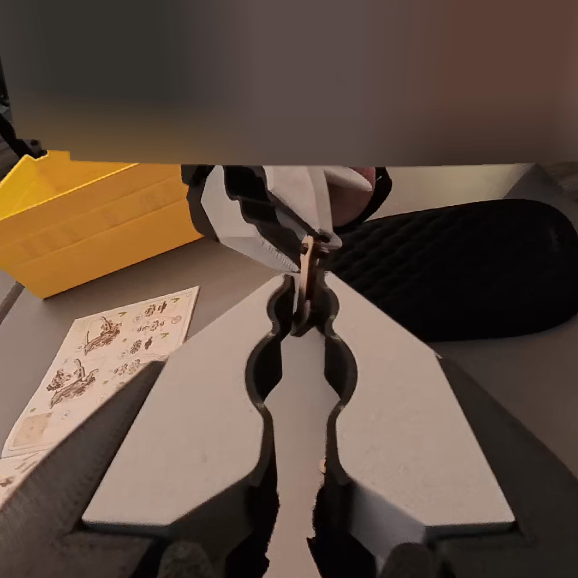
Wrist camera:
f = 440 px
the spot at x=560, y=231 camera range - 29 centimeters
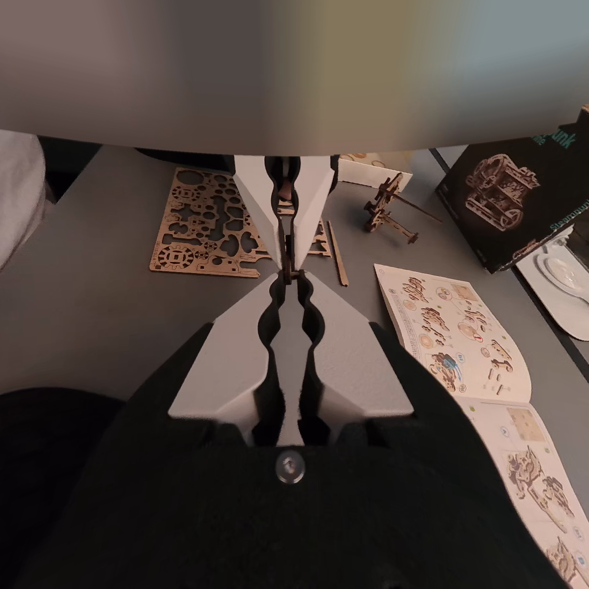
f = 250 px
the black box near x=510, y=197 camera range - 33 centimeters
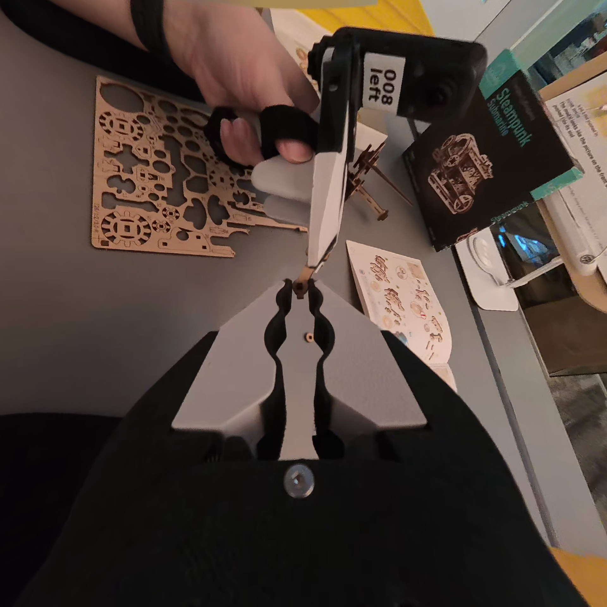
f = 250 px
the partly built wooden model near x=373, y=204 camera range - 32 centimeters
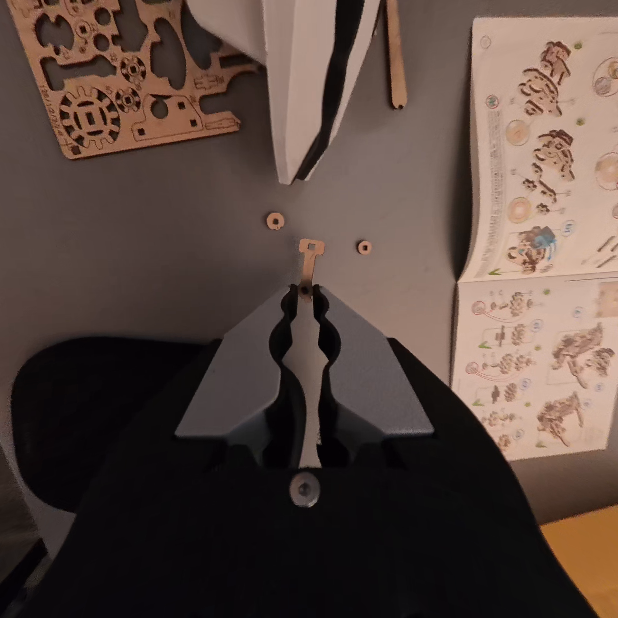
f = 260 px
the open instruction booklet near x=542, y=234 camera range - 16 centimeters
